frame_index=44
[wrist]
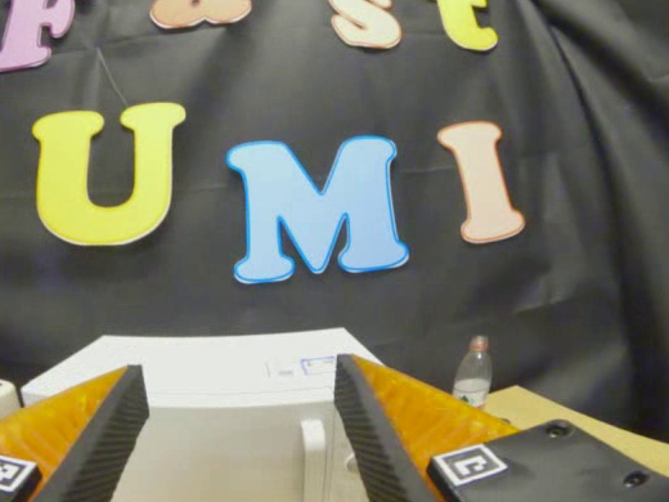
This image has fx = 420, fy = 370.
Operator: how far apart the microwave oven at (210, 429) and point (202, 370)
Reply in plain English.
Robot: It comes to 129 mm.
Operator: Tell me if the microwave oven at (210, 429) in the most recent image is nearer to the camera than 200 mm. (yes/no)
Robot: No.
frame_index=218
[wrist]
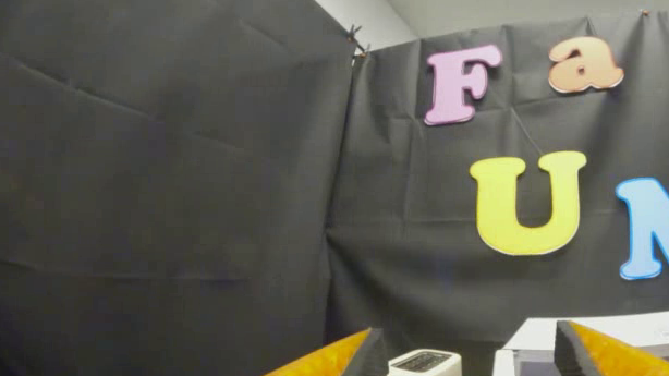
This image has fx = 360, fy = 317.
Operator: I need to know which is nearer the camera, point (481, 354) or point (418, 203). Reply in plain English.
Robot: Point (481, 354), I think.
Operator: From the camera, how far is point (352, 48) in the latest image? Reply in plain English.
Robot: Around 1467 mm.
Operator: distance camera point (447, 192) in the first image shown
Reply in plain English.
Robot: 895 mm.
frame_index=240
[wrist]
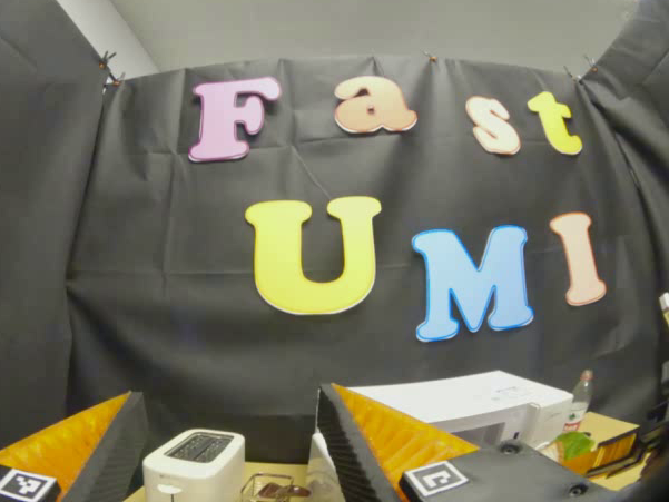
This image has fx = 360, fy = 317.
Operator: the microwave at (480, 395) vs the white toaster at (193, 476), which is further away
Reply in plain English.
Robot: It would be the microwave.
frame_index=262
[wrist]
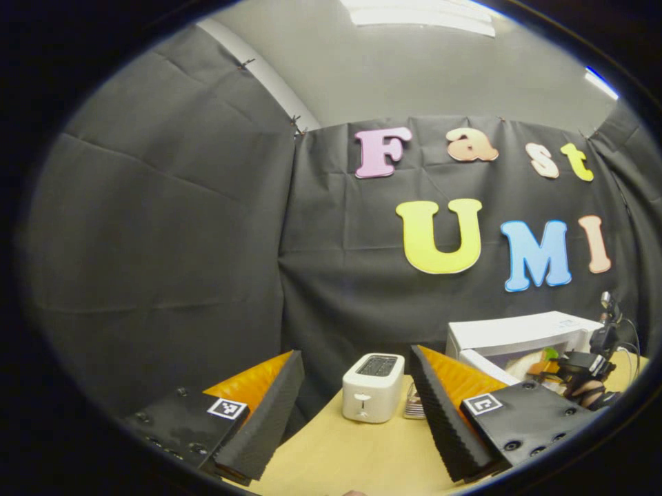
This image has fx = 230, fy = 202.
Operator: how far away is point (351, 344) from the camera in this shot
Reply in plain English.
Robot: Close to 788 mm.
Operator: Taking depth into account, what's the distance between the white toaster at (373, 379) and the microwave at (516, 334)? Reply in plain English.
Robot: Straight line: 383 mm.
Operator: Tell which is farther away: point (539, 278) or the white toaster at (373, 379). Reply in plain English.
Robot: My answer is point (539, 278).
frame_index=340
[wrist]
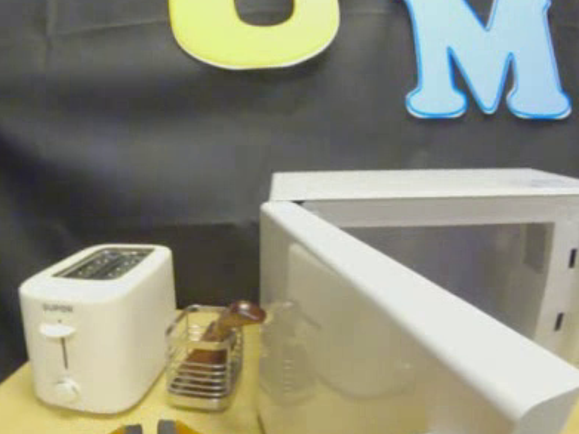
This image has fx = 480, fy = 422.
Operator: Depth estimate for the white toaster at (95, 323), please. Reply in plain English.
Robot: Around 443 mm.
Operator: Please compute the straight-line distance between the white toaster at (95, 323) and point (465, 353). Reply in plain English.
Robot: Close to 405 mm.
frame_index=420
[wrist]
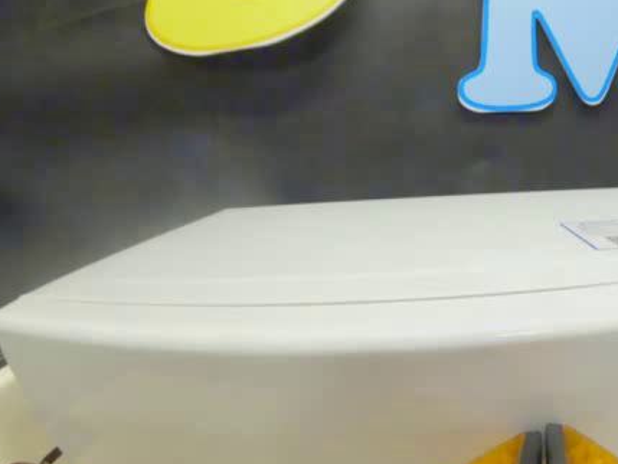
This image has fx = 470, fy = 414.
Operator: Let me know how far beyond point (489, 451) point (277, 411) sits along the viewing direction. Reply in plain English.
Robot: The gap is 25 mm.
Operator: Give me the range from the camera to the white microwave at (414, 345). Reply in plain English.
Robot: I'd say 129 mm.
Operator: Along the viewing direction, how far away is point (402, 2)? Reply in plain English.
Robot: The depth is 480 mm.
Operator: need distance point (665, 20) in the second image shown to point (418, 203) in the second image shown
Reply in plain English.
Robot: Just about 1234 mm.
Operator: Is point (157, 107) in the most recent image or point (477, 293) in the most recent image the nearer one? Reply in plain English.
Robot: Point (477, 293) in the most recent image sits closer.
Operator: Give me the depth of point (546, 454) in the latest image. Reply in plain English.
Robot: About 108 mm from the camera.
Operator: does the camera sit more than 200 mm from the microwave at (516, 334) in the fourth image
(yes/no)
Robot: Yes.
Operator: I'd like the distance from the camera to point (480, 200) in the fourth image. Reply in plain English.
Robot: That's 740 mm.
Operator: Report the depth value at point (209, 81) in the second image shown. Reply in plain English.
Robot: Roughly 946 mm.
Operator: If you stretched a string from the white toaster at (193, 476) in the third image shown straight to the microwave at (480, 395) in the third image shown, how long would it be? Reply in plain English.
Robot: The distance is about 512 mm.
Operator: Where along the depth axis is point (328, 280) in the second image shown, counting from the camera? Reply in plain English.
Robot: Depth: 1164 mm.
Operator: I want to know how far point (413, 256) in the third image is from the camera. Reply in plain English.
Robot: 916 mm from the camera.
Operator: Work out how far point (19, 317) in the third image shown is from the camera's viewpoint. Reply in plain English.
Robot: The depth is 551 mm.
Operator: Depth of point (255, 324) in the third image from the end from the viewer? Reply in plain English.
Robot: Estimated at 718 mm.
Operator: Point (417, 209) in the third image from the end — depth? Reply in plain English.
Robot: I'd estimate 819 mm.
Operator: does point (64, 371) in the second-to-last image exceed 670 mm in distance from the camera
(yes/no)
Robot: No.
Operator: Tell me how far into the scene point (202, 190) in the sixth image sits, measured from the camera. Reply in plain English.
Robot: That's 555 mm.
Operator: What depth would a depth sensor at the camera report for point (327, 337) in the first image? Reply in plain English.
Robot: Close to 652 mm.
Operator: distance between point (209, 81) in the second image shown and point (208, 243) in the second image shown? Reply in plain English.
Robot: About 503 mm, straight-line.
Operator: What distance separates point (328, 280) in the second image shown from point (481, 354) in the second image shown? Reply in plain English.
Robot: That's roughly 563 mm.
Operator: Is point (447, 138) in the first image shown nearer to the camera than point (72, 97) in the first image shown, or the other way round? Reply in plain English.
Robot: It's point (72, 97) in the first image shown.
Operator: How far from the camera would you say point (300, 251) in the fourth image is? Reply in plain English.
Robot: Its depth is about 909 mm.
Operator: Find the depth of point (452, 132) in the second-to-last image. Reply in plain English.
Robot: Approximately 822 mm.
